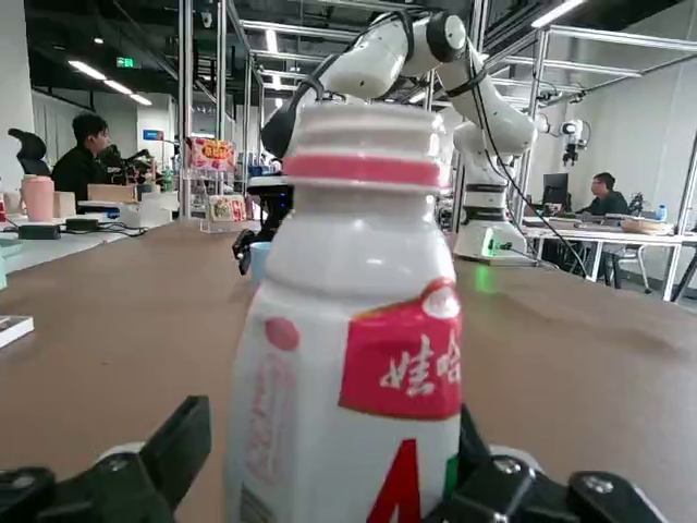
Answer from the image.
**Question:** So how far away from us is the bottle @ (349,327) in this picture (centimeters)?
**Answer:** It's about 8.5 centimeters away.

**Question:** Camera distance of the surface at (431,175) (centimeters)?
**Answer:** Maybe 9.1 centimeters.

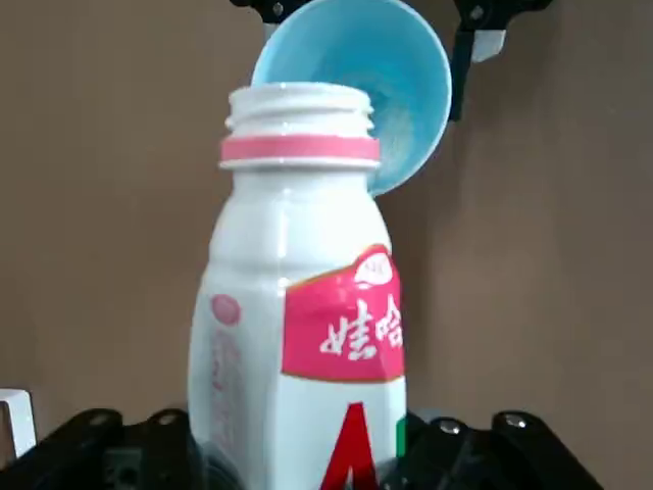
**Question:** So how far away from us is the white bottle @ (301,337) in this picture (centimeters)?
**Answer:** It's about 8.1 centimeters away.

**Question:** Camera distance of the surface at (177,388) (centimeters)?
**Answer:** Maybe 26.7 centimeters.

